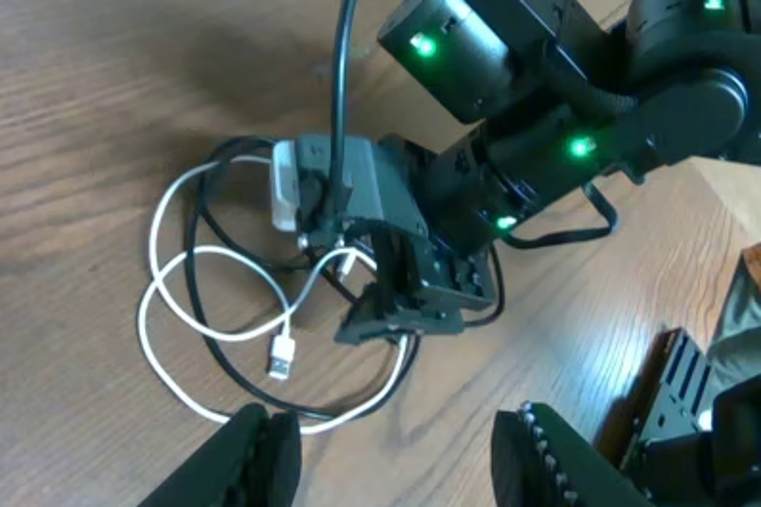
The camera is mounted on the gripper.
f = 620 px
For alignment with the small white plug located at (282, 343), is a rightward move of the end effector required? no
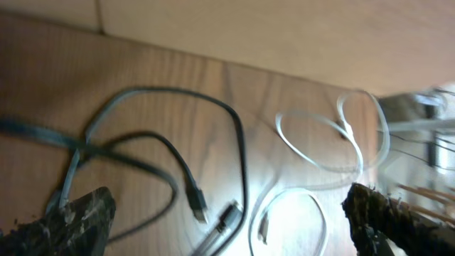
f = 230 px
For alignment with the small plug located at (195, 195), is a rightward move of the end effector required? no
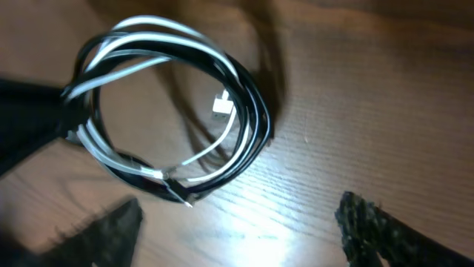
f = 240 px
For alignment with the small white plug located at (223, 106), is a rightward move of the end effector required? no
